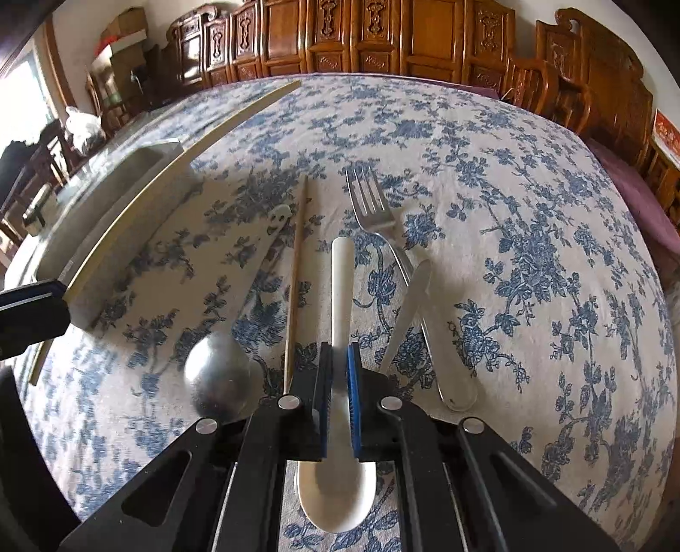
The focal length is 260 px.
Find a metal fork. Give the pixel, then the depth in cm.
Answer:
(374, 211), 19.4 cm

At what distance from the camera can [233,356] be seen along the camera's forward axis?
12.4 cm

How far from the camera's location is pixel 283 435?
65mm

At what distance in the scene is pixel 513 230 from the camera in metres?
0.176

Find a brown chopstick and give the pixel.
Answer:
[294, 285]

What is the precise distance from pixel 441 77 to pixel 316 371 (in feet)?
3.975

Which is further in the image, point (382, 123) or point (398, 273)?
point (382, 123)

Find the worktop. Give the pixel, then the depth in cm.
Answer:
(512, 177), 21.8 cm

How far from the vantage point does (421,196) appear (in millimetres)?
201

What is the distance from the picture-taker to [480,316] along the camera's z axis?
13.9 cm

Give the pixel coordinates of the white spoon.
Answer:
(342, 297)

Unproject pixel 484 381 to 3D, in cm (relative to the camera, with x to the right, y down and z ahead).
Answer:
(7.7, 5.5, 11.7)

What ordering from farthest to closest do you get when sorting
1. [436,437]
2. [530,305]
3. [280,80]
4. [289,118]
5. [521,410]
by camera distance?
[280,80] > [289,118] > [530,305] > [521,410] > [436,437]

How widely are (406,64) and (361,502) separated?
128.0 cm

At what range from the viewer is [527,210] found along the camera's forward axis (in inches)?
7.38

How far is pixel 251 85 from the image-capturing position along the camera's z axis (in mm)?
524

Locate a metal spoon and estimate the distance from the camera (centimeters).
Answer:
[218,378], 11.8 centimeters

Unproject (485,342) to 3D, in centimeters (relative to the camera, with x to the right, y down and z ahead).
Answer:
(8.2, 3.6, 12.9)

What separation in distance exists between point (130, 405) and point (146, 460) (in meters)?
0.039

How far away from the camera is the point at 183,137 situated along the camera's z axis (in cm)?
35.3

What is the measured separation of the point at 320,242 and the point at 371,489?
15.0 centimetres

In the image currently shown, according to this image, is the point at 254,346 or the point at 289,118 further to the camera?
the point at 289,118
